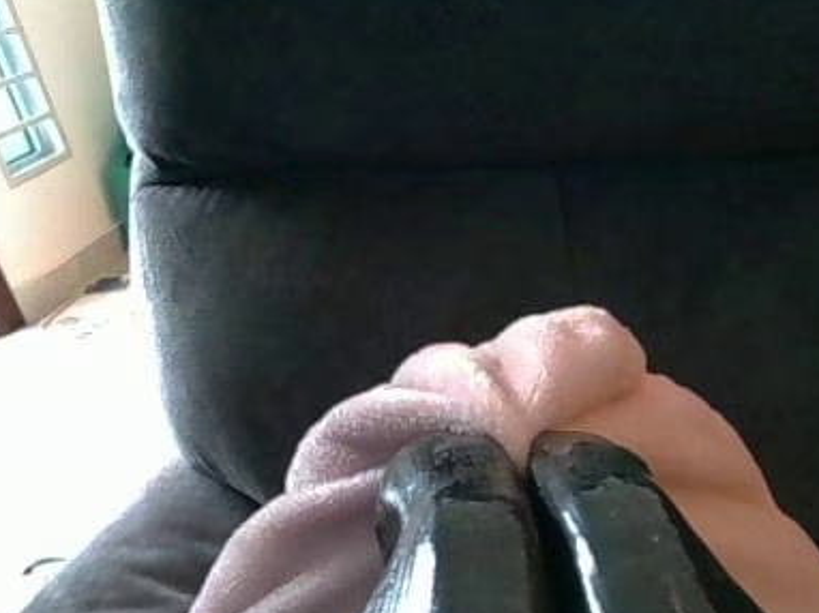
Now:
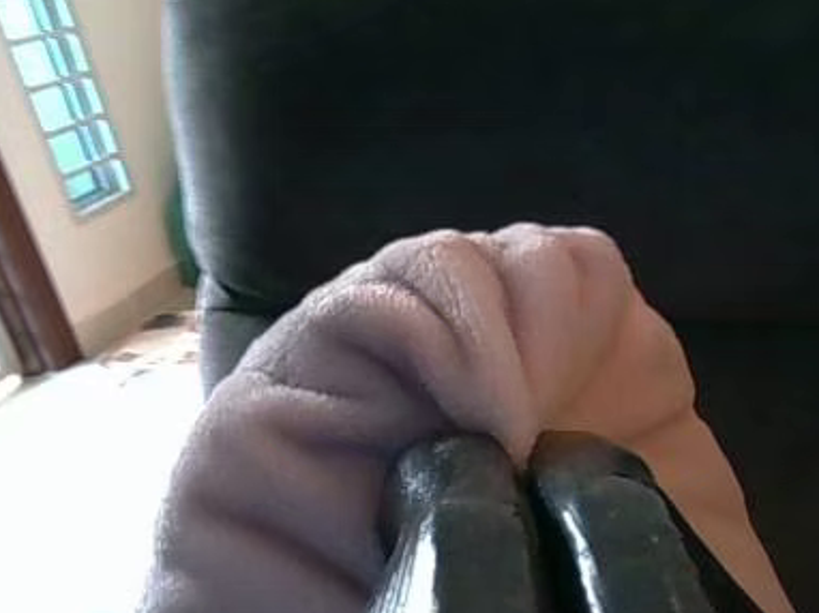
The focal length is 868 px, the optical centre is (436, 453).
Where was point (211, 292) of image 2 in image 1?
[140, 168]
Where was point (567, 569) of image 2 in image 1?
on the gripper
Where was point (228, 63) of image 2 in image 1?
out of view
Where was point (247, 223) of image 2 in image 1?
[173, 83]
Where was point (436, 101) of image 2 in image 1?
out of view
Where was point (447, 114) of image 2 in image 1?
out of view
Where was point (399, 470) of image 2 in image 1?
moved
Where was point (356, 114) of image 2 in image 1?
out of view
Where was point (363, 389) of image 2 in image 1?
moved
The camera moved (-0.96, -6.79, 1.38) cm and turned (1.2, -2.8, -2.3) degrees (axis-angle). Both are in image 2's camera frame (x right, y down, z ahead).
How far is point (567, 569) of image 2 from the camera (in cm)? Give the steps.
In image 1: it moves with the camera, so can't triangulate
Estimated depth ≈ 7.0 cm
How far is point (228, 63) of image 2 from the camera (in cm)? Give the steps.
In image 1: out of view, so can't triangulate
Estimated depth ≈ 40.1 cm
